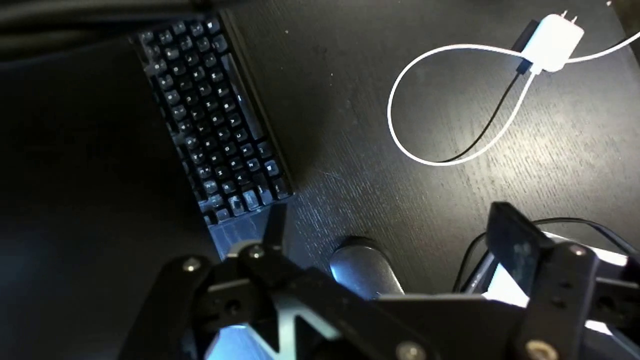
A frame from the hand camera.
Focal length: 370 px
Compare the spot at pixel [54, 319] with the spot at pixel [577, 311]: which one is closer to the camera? The spot at pixel [577, 311].
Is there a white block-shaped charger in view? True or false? True.
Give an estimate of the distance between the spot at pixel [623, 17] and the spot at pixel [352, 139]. 32.4 centimeters.
